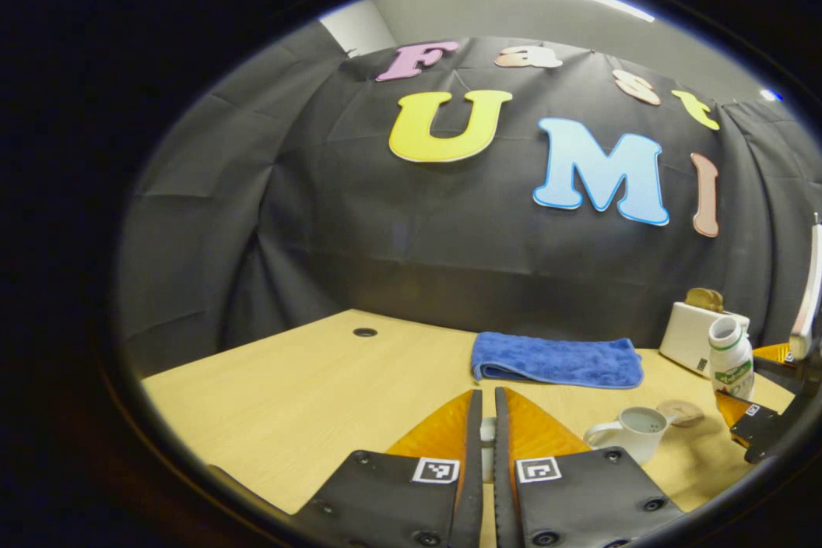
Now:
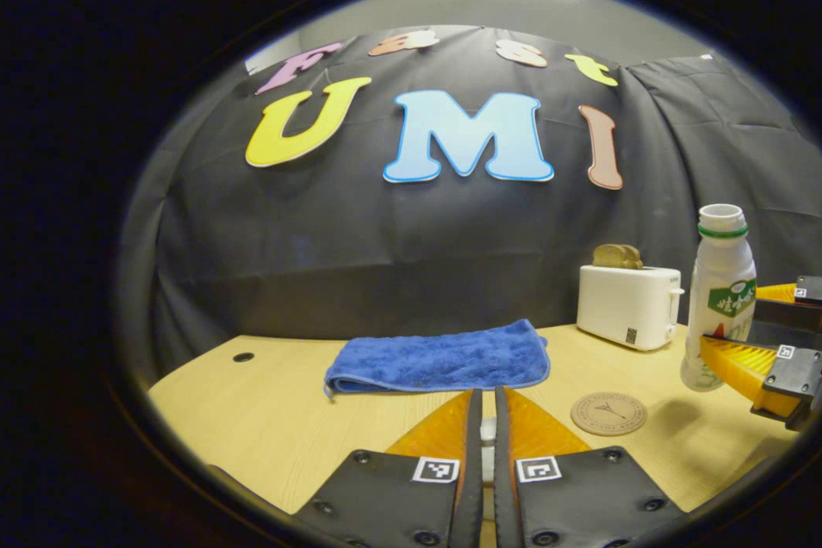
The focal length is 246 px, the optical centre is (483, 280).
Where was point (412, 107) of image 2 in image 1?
[555, 134]
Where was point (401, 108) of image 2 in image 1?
[544, 133]
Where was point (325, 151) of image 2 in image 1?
[475, 160]
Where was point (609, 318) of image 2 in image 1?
[687, 348]
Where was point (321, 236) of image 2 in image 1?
[471, 239]
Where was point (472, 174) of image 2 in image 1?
[606, 210]
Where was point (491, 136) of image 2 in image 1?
[623, 177]
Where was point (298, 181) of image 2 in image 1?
[449, 184]
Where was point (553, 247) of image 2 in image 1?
[656, 282]
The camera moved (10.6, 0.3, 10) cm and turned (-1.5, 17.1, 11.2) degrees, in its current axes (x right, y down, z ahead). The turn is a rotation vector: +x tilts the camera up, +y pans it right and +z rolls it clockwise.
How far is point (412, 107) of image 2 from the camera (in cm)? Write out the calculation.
Same point in image 1: (555, 134)
Lens distortion: too large to triangulate
Estimated depth ≈ 41.5 cm
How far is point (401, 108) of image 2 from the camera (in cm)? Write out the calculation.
Same point in image 1: (544, 133)
Lens distortion: too large to triangulate
Estimated depth ≈ 41.3 cm
